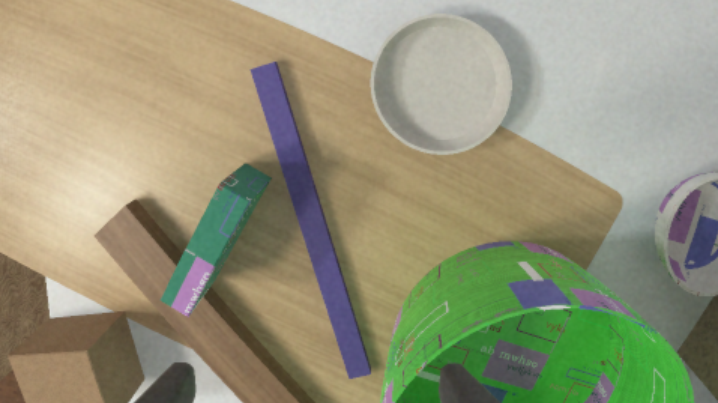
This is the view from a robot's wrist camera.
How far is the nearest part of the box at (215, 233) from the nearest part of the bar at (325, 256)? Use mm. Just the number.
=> 8
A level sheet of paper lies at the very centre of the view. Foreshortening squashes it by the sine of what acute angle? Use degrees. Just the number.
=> 76
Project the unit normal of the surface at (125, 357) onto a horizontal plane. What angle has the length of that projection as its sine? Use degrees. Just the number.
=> 90
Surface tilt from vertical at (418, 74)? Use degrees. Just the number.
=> 90
